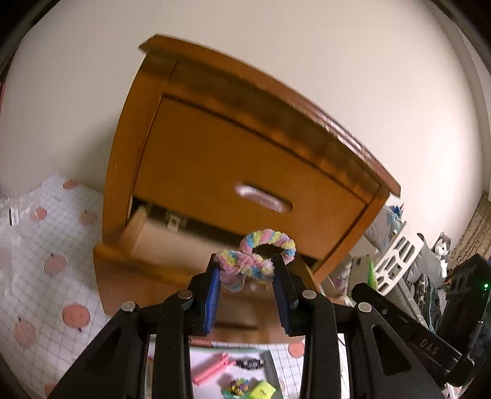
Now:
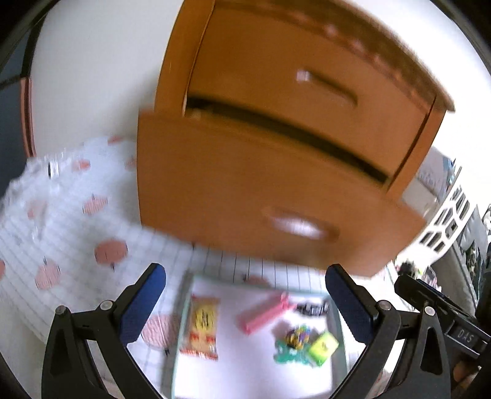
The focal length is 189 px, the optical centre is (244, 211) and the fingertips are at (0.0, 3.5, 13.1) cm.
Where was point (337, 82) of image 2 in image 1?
[273, 192]
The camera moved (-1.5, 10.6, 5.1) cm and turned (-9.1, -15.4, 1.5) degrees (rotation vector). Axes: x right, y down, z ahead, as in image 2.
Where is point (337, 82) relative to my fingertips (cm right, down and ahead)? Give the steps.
Same point in image 1: (273, 192)
Lens distortion: too large to triangulate
Depth by eye ≈ 19.4 cm
Right of the camera ≈ 12.9 cm
Down from the camera ≈ -17.9 cm
Offset = (right, down, depth) - fingertips = (12.9, -17.9, 19.4) - (0.0, 3.5, 13.1) = (12.9, -21.4, 6.3) cm
Between the fingers? no
